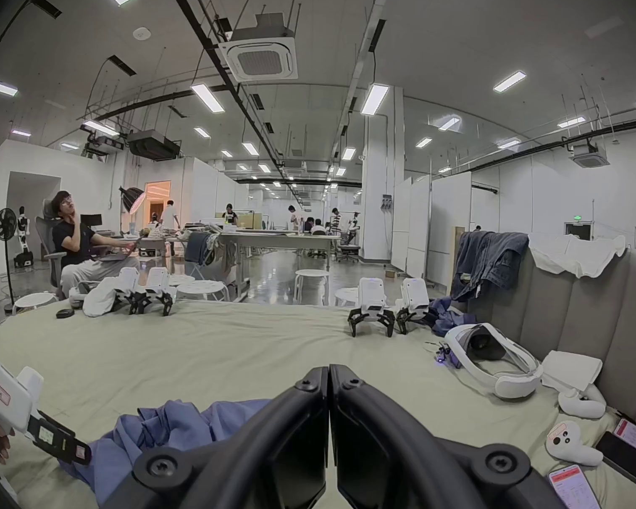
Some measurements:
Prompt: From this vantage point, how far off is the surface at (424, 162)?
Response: About 6.83 metres from the camera.

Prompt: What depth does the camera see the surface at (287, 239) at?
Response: 2.31 metres or so.

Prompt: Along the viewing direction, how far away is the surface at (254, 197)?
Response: I'd say 7.50 metres.

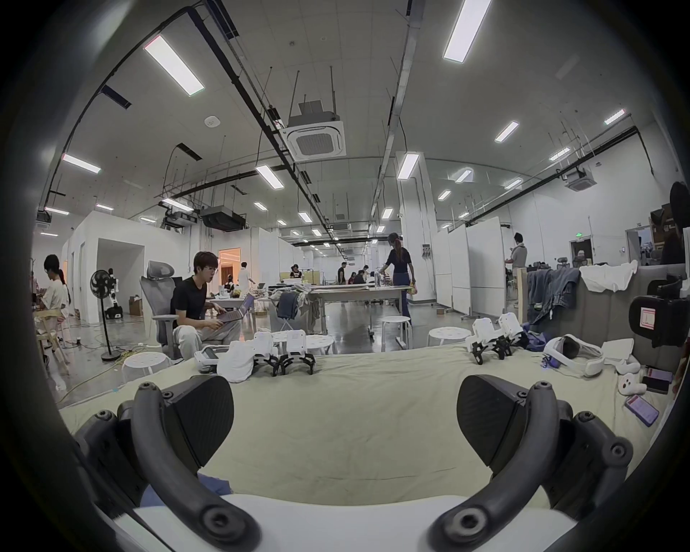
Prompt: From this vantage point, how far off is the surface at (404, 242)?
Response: About 6.16 metres from the camera.

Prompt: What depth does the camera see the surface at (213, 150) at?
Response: 4.61 metres or so.

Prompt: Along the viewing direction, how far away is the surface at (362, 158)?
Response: I'd say 6.21 metres.

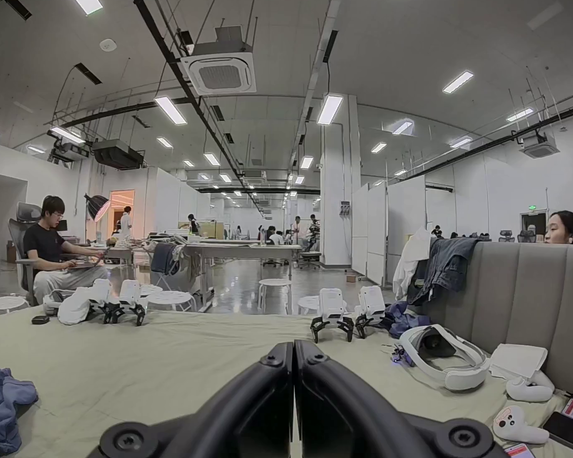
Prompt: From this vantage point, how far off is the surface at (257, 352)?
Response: About 0.68 metres from the camera.

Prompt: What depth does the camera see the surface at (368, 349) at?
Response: 0.68 metres or so.

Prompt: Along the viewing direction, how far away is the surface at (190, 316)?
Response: I'd say 0.99 metres.

